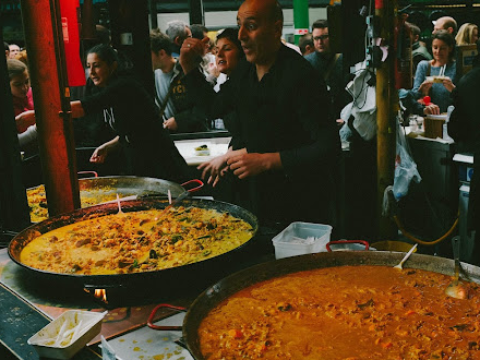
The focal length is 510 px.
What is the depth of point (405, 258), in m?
2.267
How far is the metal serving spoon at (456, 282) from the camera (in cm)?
202.9
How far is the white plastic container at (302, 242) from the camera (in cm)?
252.5
